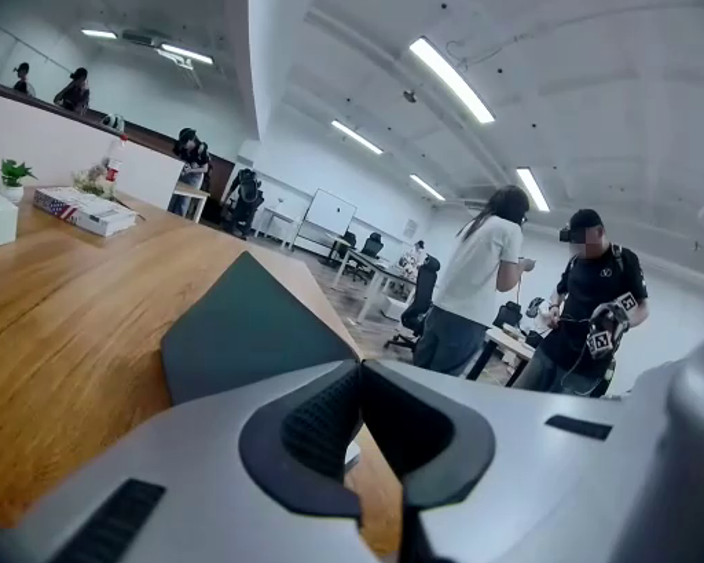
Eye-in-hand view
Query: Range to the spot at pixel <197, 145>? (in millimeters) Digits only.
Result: 1872
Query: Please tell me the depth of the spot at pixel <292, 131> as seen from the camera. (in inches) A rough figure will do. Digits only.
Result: 157
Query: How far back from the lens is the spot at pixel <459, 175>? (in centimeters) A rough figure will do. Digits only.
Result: 431
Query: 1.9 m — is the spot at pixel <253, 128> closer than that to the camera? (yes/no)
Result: No.
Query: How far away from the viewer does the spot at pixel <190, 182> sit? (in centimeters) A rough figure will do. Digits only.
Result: 216
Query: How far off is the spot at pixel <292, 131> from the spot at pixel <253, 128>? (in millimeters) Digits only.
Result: 1063
